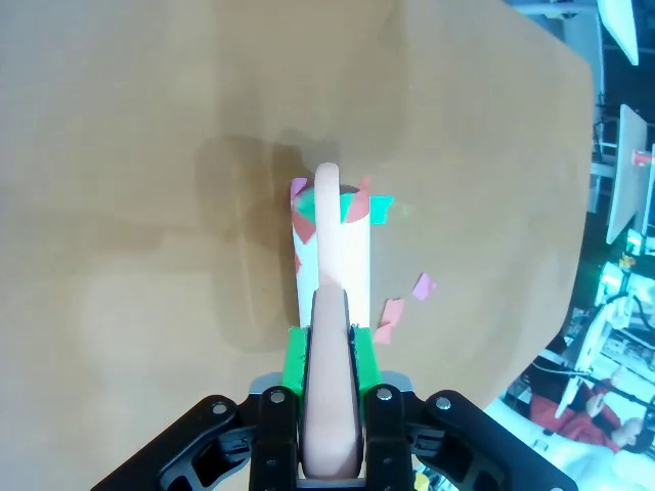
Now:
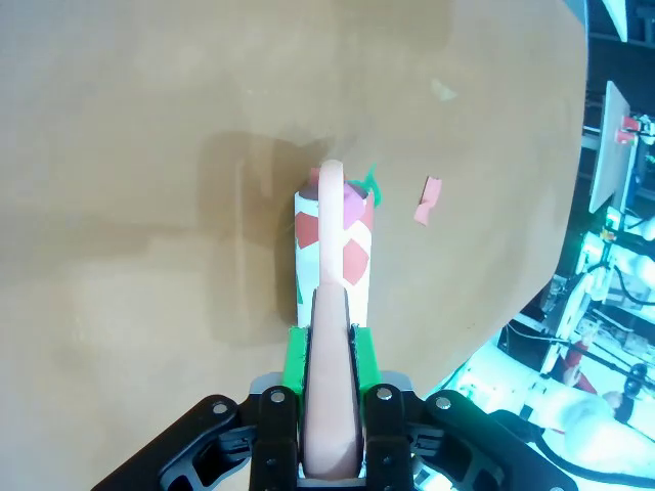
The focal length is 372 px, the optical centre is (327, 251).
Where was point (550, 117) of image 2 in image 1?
[547, 181]
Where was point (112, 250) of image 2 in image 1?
[72, 417]
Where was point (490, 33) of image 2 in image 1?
[464, 118]
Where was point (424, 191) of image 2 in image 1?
[381, 314]
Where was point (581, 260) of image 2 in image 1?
[600, 291]
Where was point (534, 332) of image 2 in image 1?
[554, 366]
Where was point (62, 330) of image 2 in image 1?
[47, 468]
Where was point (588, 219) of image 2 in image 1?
[607, 249]
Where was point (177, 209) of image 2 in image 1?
[119, 385]
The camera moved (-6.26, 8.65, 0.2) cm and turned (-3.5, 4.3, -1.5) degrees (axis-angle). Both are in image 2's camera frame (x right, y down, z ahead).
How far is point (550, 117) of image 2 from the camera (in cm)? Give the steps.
In image 1: (547, 181)
Lens distortion: too large to triangulate
Estimated depth ≈ 48.4 cm
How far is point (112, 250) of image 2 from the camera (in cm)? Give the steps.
In image 1: (72, 417)
Lens distortion: too large to triangulate
Estimated depth ≈ 16.2 cm
